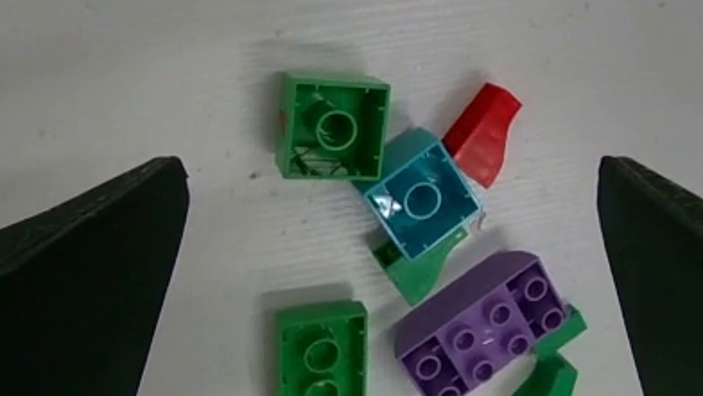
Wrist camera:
### Which direction on screen, down or up, brings the teal brick at (424, 194) to the green square brick at (334, 128)?
up

### Picture-wise, does getting the long green brick at (321, 391) to the green square brick at (334, 128) require moving it down or up?
up

### In the picture, does the path from the green square brick at (334, 128) to the purple brick at (490, 332) go down or up?
down

### Horizontal direction for moving the long green brick at (321, 391) to the purple brick at (490, 332)? (left/right)
right

### Is the purple brick at (490, 332) too wide to be grasped by fingers that can open only to 70 mm?
No

### Versus the purple brick at (490, 332), is the green square brick at (334, 128) further right or further left in the image?
left

